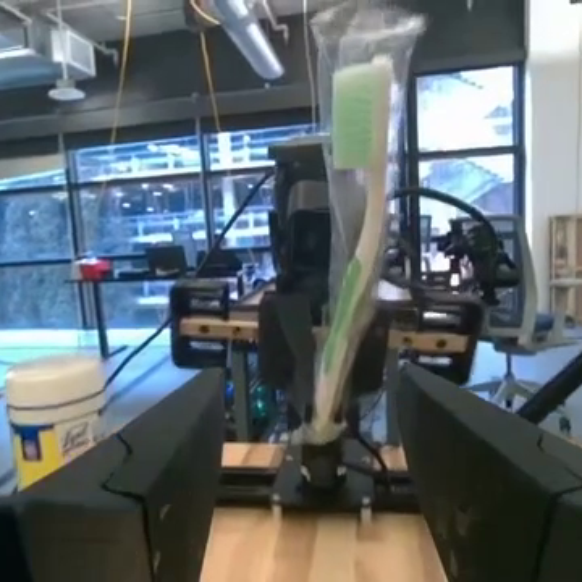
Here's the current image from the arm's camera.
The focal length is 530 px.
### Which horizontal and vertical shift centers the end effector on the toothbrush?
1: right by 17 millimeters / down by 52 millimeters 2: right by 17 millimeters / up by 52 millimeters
2: right by 17 millimeters / up by 52 millimeters

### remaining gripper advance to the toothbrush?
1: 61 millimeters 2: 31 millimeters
1: 61 millimeters

